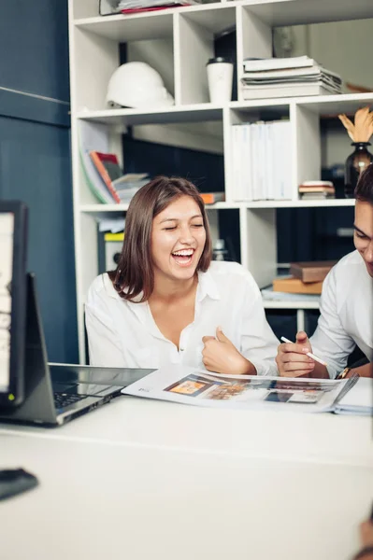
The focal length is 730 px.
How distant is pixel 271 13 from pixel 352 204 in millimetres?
800

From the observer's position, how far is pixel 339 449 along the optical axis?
1.06m

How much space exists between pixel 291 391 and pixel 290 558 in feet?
1.99

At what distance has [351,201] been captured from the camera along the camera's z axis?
8.30 ft

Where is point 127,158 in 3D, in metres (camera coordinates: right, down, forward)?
(-0.26, -0.54, 3.22)

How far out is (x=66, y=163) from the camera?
2904 mm

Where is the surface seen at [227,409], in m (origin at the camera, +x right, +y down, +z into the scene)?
(0.07, 0.23, 1.29)

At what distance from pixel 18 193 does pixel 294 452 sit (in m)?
1.82

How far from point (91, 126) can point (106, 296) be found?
1025 mm

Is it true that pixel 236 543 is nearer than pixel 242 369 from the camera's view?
Yes

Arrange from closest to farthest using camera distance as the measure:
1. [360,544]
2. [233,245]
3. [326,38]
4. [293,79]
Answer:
1. [360,544]
2. [293,79]
3. [233,245]
4. [326,38]

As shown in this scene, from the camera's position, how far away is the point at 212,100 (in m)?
2.69

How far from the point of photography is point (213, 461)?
3.37 feet

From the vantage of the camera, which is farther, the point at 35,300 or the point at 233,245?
the point at 233,245

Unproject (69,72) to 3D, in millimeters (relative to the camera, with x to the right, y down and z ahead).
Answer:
(-467, -832, 2906)

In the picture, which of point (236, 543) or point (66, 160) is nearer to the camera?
point (236, 543)

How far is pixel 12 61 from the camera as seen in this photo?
8.39 ft

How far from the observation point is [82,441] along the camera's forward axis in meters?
1.14

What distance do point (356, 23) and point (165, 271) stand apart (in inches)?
178

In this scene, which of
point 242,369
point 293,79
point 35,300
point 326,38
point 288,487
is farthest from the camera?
point 326,38

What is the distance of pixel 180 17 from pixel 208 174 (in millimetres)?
1138

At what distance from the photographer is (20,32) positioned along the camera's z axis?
102 inches

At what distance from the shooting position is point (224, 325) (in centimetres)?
216
